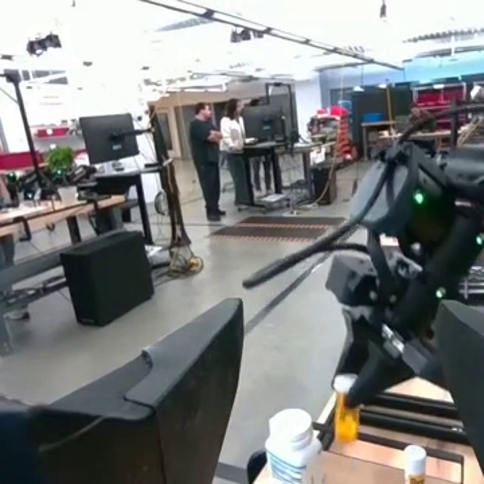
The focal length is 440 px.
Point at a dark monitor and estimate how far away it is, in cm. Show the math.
Location: (110, 145)
Edges: (85, 141), (134, 131)
Span in pixels = √((134 - 85)² + (141 - 131)²) = 50 px
Physical span ≈ 42.5 cm
Depth = focal length × physical span / span in pixels = 440 × 42.5 / 50 = 374.0 cm
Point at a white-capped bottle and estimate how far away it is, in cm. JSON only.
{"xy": [293, 445], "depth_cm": 40.1}
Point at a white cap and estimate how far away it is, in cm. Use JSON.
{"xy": [416, 452], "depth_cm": 38.3}
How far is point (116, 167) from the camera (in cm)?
379.2
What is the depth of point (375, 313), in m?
0.40
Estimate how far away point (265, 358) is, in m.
2.61
